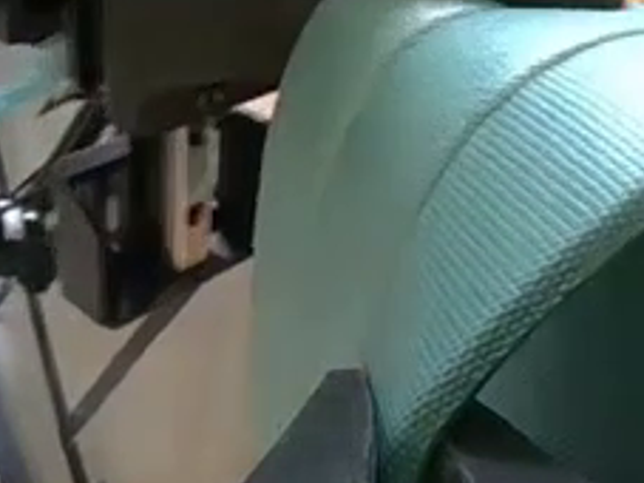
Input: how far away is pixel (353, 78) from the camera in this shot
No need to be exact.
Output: Around 12 centimeters.
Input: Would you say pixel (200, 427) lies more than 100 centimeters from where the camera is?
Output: Yep.
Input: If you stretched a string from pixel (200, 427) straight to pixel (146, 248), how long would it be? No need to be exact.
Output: Around 169 centimeters.
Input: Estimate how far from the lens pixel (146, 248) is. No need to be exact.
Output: Around 20 centimeters.
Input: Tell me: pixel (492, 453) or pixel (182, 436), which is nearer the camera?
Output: Pixel (492, 453).
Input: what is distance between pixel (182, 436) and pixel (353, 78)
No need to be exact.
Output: Around 182 centimeters.
